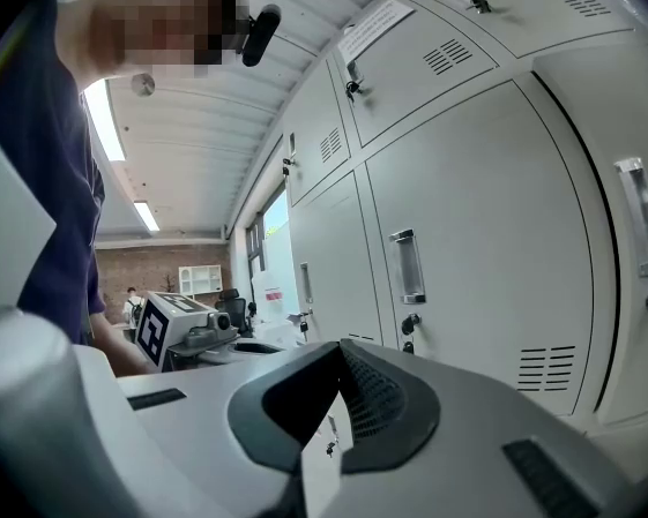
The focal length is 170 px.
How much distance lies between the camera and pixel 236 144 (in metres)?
1.771

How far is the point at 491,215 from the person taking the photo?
0.140m

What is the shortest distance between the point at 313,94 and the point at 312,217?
39.1 cm

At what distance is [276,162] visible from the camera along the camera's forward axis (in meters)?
1.813

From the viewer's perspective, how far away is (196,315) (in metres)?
0.170

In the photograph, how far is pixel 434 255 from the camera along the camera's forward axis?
0.657 feet

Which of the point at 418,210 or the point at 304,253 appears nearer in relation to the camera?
the point at 418,210

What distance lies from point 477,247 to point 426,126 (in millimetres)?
182

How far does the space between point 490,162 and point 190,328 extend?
0.380 meters

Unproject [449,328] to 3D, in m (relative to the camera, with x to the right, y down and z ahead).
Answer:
(0.161, 0.092, 0.185)

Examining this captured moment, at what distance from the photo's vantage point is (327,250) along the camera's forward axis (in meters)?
0.384

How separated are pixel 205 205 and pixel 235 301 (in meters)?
1.904

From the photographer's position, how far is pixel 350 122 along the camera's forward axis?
0.300 m

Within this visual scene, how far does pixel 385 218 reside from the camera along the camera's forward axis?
0.850ft

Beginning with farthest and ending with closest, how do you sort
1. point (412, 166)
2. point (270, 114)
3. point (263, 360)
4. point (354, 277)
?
point (270, 114)
point (354, 277)
point (412, 166)
point (263, 360)

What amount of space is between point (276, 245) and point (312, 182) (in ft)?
7.236

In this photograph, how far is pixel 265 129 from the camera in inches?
64.81

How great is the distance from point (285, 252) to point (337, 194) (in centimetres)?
200.2

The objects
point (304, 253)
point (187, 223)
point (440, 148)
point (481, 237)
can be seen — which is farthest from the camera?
point (187, 223)

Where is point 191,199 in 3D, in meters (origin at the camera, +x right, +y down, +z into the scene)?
(-2.335, -1.023, 2.605)

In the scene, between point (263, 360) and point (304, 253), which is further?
point (304, 253)

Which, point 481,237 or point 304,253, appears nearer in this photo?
point 481,237

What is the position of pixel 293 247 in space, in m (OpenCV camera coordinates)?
(-0.088, -0.034, 0.510)
